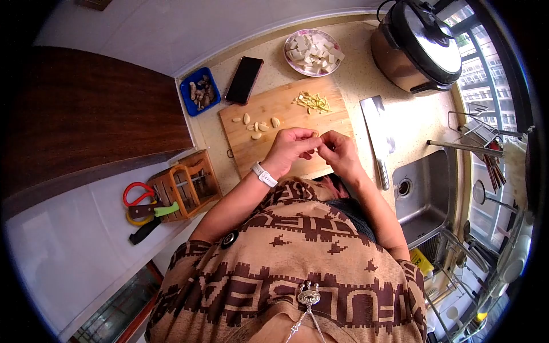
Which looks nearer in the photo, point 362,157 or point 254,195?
point 254,195

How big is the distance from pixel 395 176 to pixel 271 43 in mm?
842

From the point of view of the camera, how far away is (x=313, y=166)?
0.54 metres

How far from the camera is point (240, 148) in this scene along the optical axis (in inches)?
21.54

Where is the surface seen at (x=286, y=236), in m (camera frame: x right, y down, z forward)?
(0.022, 0.089, 0.230)

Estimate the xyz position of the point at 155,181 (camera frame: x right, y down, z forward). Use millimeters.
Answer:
(-308, 27, 400)

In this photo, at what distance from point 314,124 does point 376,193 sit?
0.905ft

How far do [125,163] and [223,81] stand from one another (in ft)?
1.32

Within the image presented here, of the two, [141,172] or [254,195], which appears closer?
[254,195]

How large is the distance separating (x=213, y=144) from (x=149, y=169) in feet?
0.79

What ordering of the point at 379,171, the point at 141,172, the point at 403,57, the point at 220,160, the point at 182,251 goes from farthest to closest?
the point at 220,160
the point at 379,171
the point at 141,172
the point at 403,57
the point at 182,251

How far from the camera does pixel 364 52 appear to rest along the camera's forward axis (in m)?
0.44

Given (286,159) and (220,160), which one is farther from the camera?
(220,160)

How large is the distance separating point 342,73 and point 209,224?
0.57 meters

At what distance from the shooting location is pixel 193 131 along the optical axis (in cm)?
53.4

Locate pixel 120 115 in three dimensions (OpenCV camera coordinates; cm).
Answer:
(-33.7, -12.7, 27.3)

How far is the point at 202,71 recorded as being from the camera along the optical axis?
504mm

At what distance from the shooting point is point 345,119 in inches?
18.93

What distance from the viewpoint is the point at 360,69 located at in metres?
0.45

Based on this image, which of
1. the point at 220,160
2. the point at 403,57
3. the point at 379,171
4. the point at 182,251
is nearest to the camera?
the point at 182,251

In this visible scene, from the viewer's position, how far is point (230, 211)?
33.9 cm

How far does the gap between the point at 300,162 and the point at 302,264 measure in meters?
0.38

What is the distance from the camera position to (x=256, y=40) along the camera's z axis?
1.479 ft
